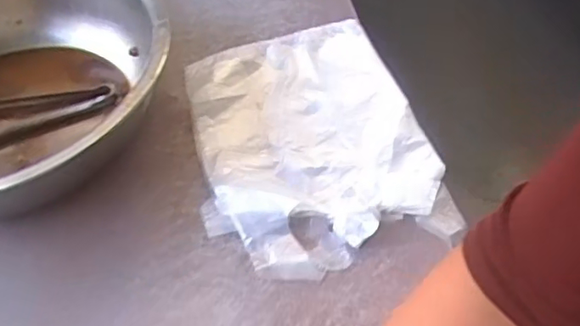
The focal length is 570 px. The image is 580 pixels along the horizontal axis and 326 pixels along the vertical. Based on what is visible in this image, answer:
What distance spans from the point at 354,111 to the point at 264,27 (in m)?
0.20

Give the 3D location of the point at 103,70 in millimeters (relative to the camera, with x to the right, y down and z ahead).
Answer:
(-262, -130, 821)

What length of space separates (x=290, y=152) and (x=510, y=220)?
0.36 m

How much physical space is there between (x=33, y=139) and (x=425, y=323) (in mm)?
537

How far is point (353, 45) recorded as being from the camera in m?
0.76

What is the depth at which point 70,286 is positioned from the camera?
1.870 feet

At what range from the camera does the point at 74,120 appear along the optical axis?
0.71 m

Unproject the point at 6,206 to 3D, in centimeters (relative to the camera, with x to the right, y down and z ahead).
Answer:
(-30.1, 4.7, 62.6)

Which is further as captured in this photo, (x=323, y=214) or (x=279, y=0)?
(x=279, y=0)

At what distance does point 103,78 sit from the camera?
32.61 inches

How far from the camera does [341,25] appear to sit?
0.77 metres

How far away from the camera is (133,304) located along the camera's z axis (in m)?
0.56

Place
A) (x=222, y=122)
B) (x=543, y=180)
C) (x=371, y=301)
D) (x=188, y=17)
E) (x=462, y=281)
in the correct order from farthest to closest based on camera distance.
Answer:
(x=188, y=17) > (x=222, y=122) > (x=371, y=301) > (x=462, y=281) > (x=543, y=180)

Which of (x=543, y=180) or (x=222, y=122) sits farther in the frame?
(x=222, y=122)

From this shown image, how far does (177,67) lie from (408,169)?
1.103ft

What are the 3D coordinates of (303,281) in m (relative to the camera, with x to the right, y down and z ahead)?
(0.014, 0.116, 0.560)

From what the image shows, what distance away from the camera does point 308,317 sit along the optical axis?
541 millimetres

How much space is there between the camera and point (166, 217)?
24.44 inches

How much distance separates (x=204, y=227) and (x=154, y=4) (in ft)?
0.85

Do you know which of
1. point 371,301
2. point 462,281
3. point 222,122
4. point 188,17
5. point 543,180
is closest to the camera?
point 543,180

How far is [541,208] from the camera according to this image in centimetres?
30.3

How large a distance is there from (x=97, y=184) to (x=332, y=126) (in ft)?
0.90

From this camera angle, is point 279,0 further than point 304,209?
Yes
